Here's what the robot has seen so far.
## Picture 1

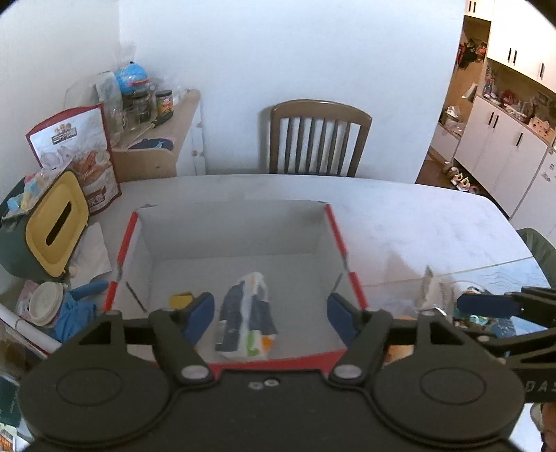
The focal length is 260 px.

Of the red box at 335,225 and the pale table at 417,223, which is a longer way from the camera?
The pale table lies farther out.
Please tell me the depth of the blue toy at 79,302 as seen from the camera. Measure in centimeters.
About 29.5 cm.
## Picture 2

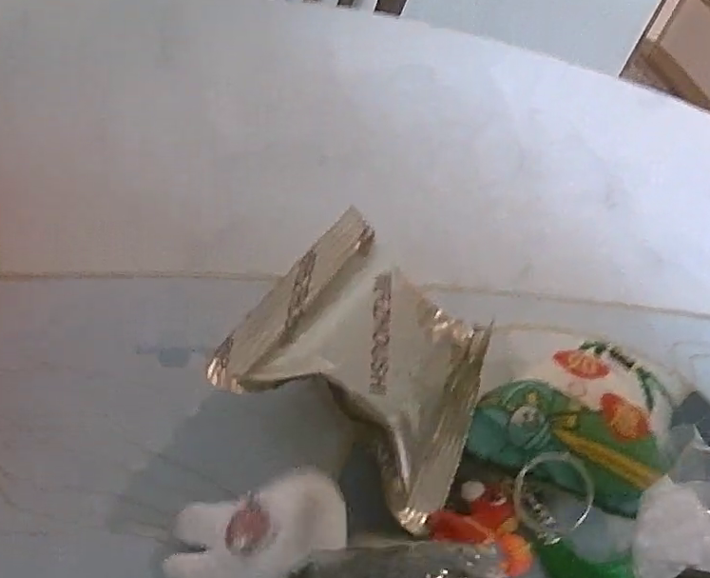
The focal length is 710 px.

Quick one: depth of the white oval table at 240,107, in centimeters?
Roughly 39.5 cm.
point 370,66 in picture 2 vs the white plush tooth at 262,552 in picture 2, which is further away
point 370,66 in picture 2
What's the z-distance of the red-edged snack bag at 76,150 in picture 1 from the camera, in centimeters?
About 36.5 cm.
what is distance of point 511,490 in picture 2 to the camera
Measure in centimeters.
24.2 cm or so.
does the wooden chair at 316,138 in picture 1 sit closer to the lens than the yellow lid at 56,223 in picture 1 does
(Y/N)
N
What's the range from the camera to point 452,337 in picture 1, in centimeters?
Depth: 6.8 cm.
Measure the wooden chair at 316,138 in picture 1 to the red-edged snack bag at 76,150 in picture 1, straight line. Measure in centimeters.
The distance is about 99.2 cm.
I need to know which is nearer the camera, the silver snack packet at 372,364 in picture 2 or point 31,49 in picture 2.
I'd say the silver snack packet at 372,364 in picture 2.
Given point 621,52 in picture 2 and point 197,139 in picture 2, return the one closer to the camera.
Point 197,139 in picture 2 sits closer.
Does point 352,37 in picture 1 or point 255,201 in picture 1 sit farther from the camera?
I'd go with point 352,37 in picture 1.
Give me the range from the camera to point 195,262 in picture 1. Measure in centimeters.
I'd say 40.3 cm.
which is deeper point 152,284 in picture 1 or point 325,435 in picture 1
point 152,284 in picture 1
